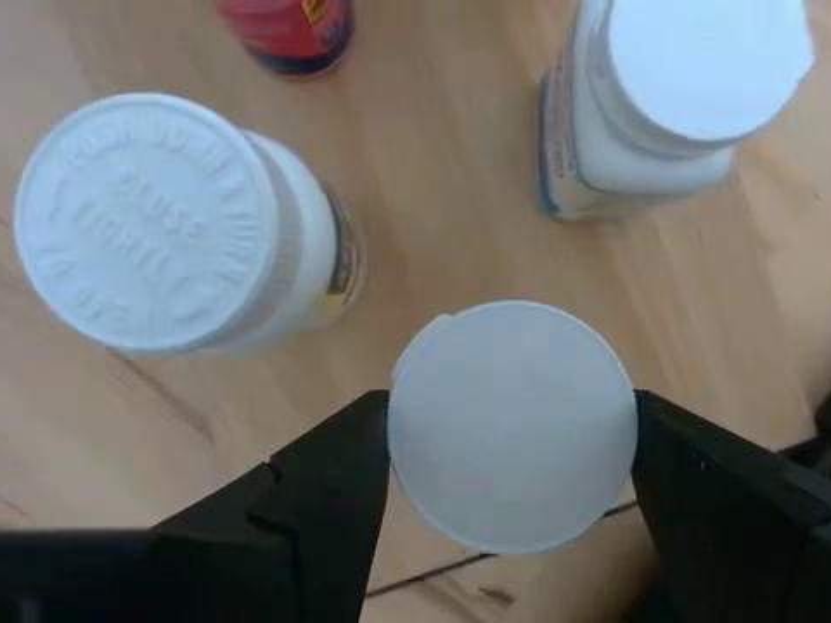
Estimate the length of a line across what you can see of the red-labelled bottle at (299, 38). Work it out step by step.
True size ≈ 3.5 cm
Opposite edges: (238, 38), (350, 38)
Apparent size = 350 - 238 = 112 px
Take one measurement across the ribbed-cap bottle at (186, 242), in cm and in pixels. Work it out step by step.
True size ≈ 4.1 cm
Opposite edges: (186, 101), (186, 352)
Apparent size = 352 - 101 = 251 px
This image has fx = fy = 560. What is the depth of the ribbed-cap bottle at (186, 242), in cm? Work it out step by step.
Depth = focal length × true size / apparent size = 560 × 4.1 / 251 = 9.1 cm
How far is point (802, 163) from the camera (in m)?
0.235
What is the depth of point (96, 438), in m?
0.228
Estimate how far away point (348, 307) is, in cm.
17.8
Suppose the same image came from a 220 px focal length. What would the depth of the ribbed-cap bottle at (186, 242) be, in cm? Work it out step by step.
Depth = focal length × true size / apparent size = 220 × 4.1 / 251 = 3.6 cm
